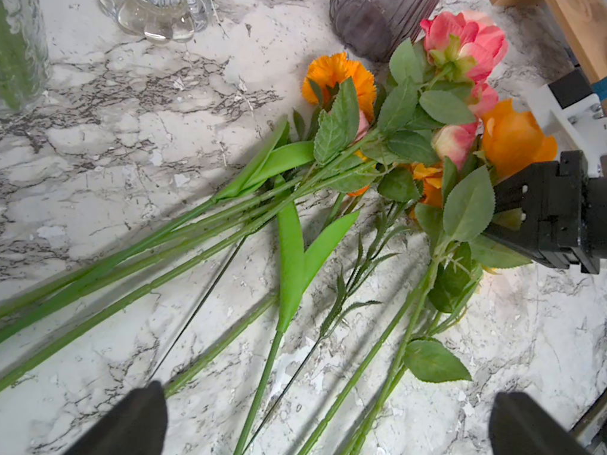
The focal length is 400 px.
forward fingertip travel left to the pink bloom at pixel (454, 141)	270 millimetres.
the long green rose stem at pixel (418, 292) side-to-side offset from the fingertips	Right 82 millimetres.
the pink bloom at pixel (454, 141) left-right offset from the fingertips	Right 113 millimetres.
the long green rose stem at pixel (418, 292) approach depth from fingertips	214 millimetres.
